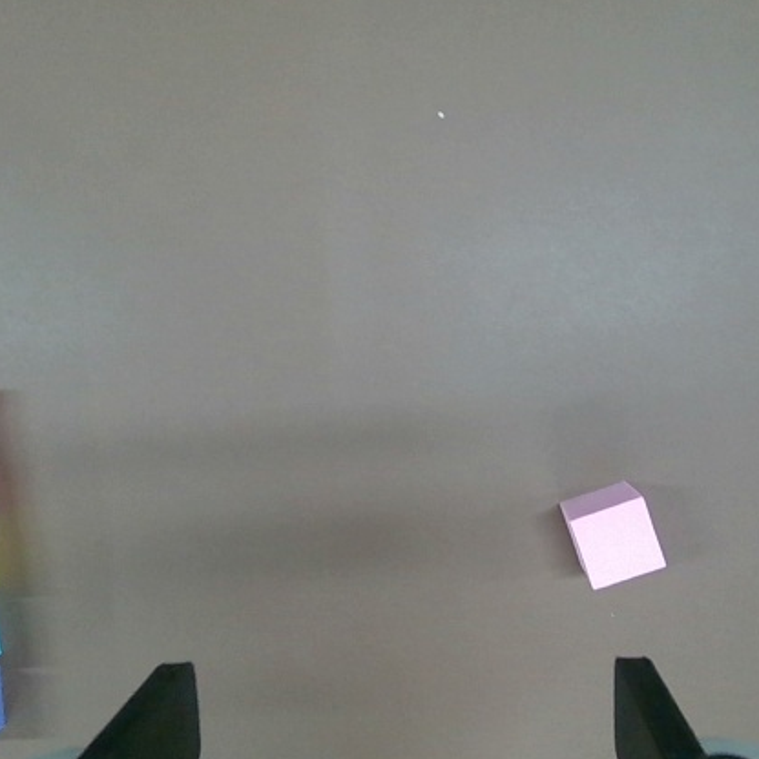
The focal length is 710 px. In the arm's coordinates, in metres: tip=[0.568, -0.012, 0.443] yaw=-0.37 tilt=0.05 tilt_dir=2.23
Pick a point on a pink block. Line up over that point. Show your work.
Pink block: pixel (613, 535)
Going straight down, the gripper lands at: (459, 438)
Offset right in the picture ≈ 0.121 m
Offset up in the picture ≈ -0.070 m
Picture right, in the arm's axes = (cos(yaw), sin(yaw)) = (cos(-0.37), sin(-0.37)) = (0.932, -0.362)
Picture up, in the arm's axes = (-sin(yaw), cos(yaw)) = (0.362, 0.932)
Move = offset right · picture right + offset up · picture up = 0.121 · (0.932, -0.362) + (-0.070) · (0.362, 0.932) = (0.087, -0.109) m
Target = tip + move = (0.568, -0.012) + (0.087, -0.109) = (0.655, -0.121) m
Length of the move = √(0.087² + (-0.109)²) = 0.139 m
Lined up to begin with (within 0.02 m)? 0.139 ≥ 0.02, so no
